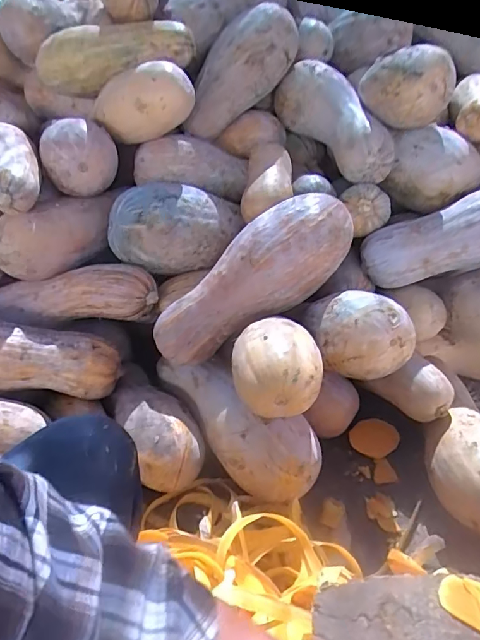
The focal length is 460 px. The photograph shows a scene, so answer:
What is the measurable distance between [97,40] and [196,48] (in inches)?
8.82

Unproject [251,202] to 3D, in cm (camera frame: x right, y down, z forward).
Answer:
(2.4, -25.7, 101.3)

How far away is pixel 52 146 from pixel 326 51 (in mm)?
813

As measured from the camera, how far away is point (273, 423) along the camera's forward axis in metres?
0.791

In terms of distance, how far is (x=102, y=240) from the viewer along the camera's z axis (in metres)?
1.013

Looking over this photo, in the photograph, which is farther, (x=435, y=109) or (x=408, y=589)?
(x=435, y=109)

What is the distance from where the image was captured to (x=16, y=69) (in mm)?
1037

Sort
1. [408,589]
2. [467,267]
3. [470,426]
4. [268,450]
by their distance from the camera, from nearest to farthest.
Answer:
[408,589], [268,450], [470,426], [467,267]

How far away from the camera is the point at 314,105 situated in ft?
3.844

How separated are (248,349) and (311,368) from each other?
0.347 ft

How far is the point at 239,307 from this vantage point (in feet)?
2.884

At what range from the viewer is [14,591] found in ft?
0.622

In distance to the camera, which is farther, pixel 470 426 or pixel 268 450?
pixel 470 426

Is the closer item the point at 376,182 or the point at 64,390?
the point at 64,390

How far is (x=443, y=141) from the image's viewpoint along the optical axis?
3.423ft

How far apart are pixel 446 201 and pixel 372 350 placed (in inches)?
19.82

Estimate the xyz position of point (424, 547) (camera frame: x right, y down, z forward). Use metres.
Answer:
(0.307, 0.380, 0.771)

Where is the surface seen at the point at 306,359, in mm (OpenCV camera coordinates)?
(103, 61, 720)

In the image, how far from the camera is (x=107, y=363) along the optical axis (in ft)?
2.971

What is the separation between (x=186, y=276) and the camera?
1020 mm

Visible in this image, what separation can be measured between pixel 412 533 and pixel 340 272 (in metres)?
0.536

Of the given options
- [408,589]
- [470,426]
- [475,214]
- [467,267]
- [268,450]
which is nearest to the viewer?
[408,589]

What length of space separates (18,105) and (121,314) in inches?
24.24
